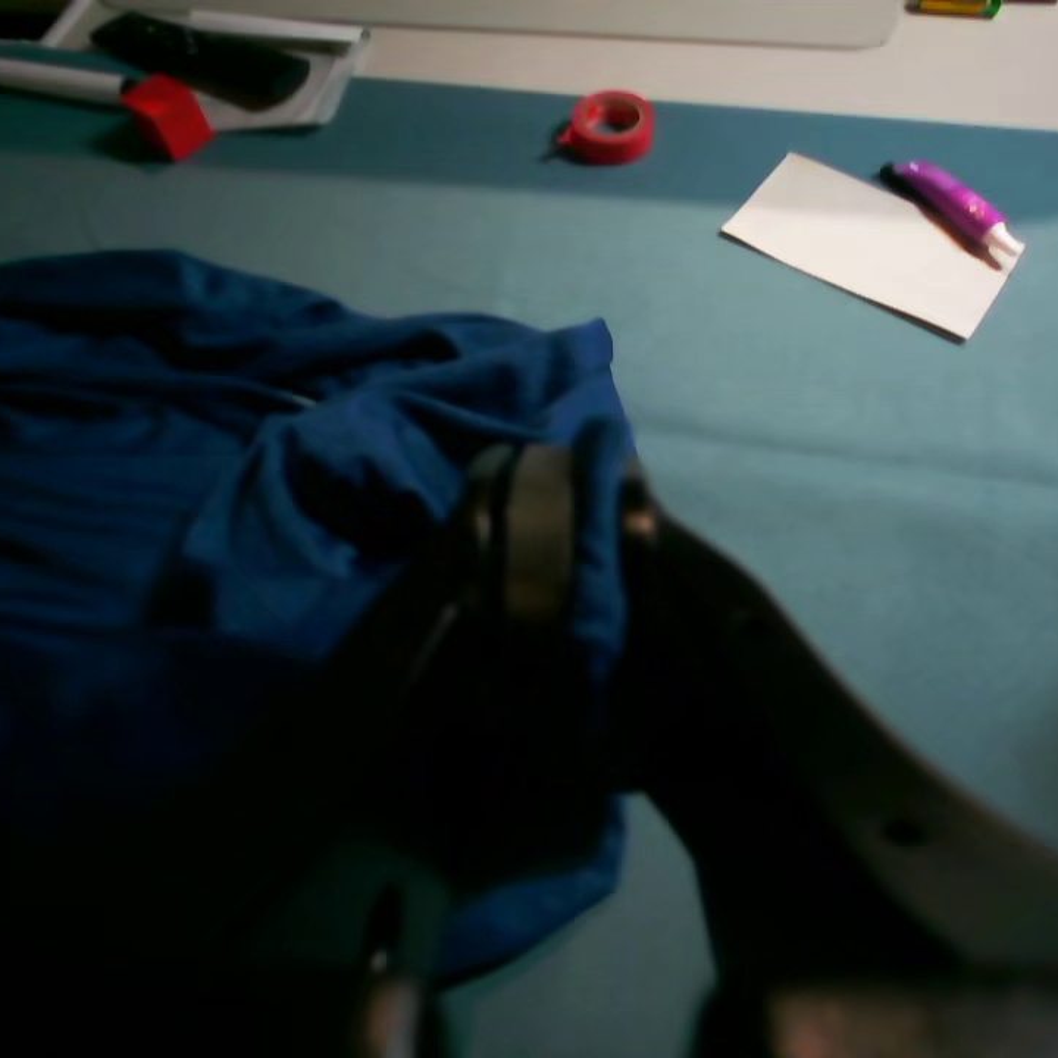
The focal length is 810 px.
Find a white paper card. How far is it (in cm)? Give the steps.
Location: (819, 218)
Edge pixels: (756, 191), (995, 297)
Size in the image = √((995 − 756)² + (297 − 191)²) = 261 px
Actual size ≈ 13.3 cm
Depth = focal length × actual size ÷ size in the image = 810 × 13.3 ÷ 261 = 41.3 cm
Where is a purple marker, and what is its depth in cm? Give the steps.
Location: (930, 181)
Edge pixels: (900, 163), (1021, 252)
Size in the image = √((1021 − 900)² + (252 − 163)²) = 150 px
Actual size ≈ 7.9 cm
Depth = focal length × actual size ÷ size in the image = 810 × 7.9 ÷ 150 = 42.7 cm
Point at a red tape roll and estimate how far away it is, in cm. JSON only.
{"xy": [604, 137], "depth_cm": 43.9}
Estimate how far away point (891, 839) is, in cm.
5.5
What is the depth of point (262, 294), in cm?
39.5
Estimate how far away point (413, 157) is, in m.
0.455
